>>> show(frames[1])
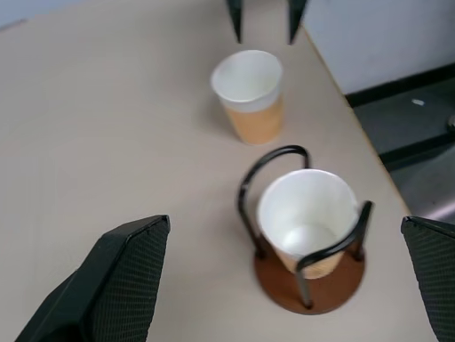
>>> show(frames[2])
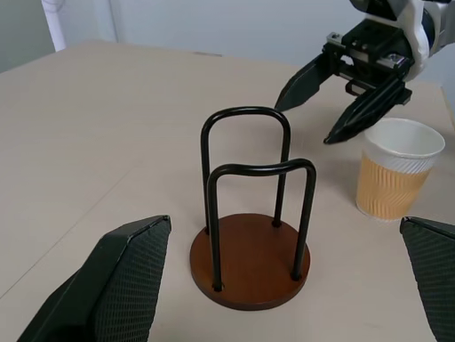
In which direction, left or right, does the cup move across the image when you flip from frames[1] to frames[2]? right
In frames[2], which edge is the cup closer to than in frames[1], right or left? right
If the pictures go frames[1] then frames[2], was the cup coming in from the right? no
